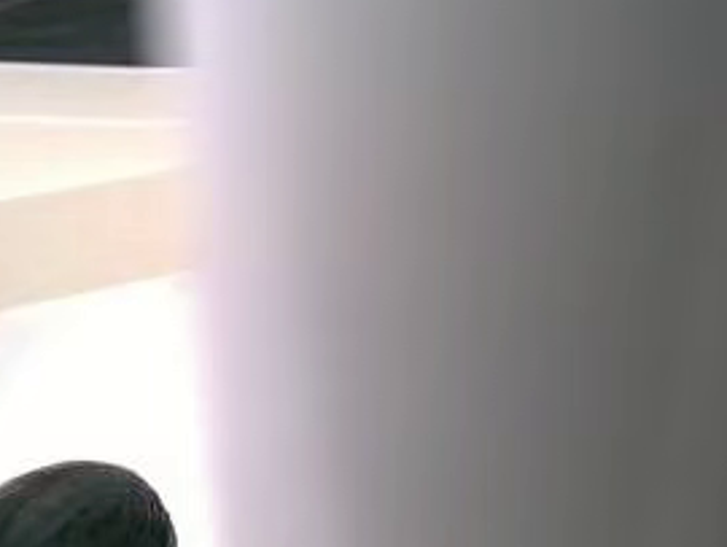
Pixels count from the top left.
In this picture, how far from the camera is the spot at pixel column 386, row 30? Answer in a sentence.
It's 8.4 centimetres away.
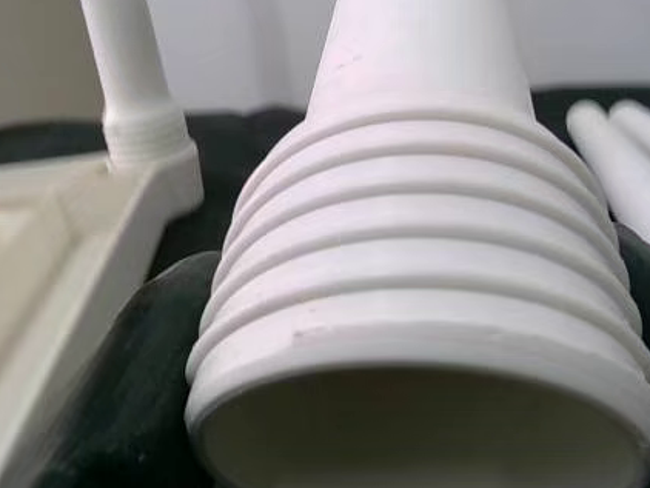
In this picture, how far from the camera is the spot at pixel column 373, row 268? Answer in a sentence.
It's 5.4 centimetres away.
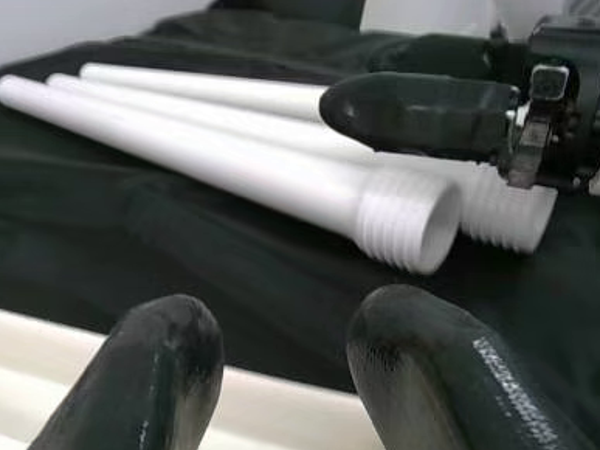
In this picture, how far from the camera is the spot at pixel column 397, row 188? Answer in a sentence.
It's 28.3 centimetres away.
